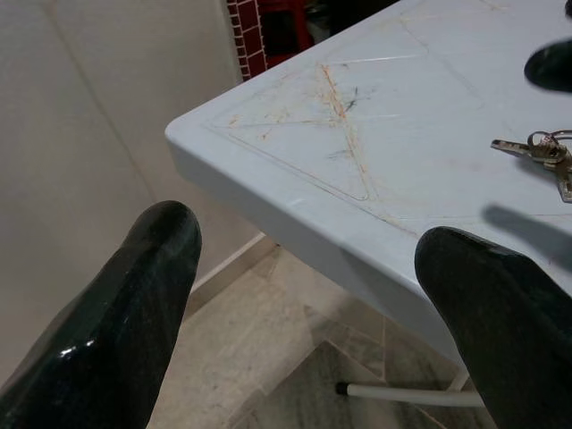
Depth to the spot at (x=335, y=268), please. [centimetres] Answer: About 21.3cm from the camera.
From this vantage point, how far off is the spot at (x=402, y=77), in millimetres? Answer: That's 325mm.
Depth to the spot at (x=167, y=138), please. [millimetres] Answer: I'd say 310mm.
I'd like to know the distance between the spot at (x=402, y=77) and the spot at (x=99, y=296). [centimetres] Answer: approx 32.5cm
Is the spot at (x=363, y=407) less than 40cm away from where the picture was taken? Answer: No.
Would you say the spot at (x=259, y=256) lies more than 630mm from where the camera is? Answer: Yes.
